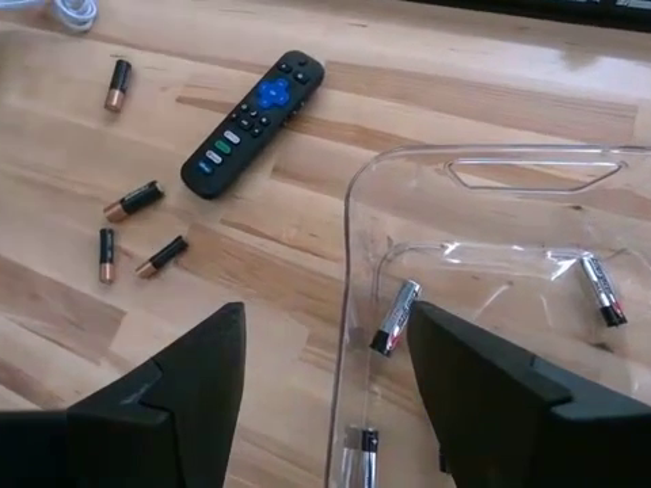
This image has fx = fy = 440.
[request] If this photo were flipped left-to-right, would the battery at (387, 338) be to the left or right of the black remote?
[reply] left
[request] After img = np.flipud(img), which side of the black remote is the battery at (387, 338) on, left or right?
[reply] right
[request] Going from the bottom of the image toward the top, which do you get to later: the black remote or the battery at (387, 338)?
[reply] the black remote
